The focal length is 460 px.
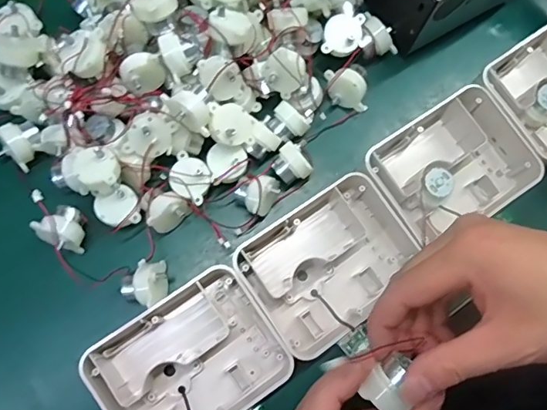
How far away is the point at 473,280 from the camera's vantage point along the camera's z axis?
226 mm

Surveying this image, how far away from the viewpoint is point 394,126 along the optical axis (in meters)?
0.420

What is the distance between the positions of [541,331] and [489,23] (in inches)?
13.20

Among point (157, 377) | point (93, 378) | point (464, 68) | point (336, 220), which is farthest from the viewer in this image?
point (464, 68)

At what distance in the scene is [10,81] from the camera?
1.246 ft

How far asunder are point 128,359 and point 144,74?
0.221m

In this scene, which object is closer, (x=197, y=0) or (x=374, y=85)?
(x=197, y=0)

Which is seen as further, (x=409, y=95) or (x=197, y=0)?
(x=409, y=95)

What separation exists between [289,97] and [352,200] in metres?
0.101

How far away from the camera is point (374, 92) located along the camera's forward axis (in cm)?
42.6

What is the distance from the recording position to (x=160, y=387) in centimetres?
35.1

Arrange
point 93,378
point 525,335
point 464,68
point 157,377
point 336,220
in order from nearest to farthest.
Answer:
point 525,335, point 93,378, point 157,377, point 336,220, point 464,68

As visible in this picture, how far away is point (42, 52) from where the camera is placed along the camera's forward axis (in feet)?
1.241

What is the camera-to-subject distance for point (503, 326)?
22.1 centimetres

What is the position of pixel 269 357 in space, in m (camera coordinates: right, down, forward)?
(-0.003, 0.121, 0.362)

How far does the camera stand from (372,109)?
42.2 cm

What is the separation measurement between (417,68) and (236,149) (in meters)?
0.189

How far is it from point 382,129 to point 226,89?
144mm

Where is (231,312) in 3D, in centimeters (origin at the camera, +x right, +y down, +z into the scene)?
(-3.4, 8.7, 37.0)

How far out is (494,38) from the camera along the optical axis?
44.1 centimetres

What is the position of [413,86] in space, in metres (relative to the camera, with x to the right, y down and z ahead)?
(0.129, -0.109, 0.430)

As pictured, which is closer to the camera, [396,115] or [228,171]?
[228,171]

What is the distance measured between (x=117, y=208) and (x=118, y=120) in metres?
0.074
